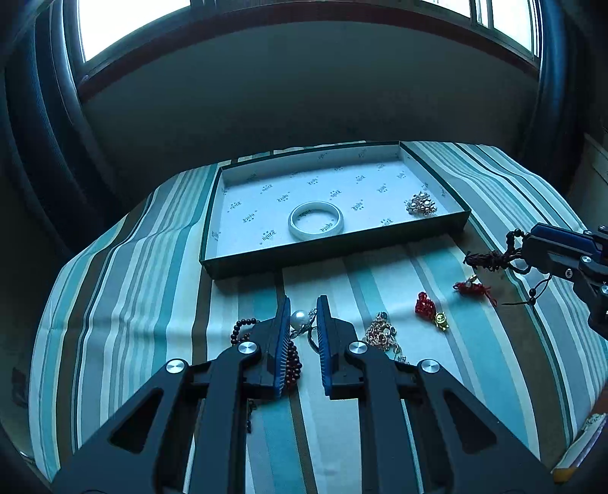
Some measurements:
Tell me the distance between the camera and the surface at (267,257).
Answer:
23.1 cm
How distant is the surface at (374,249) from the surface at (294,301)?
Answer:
10.6 cm
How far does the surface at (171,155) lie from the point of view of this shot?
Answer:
64.3 cm
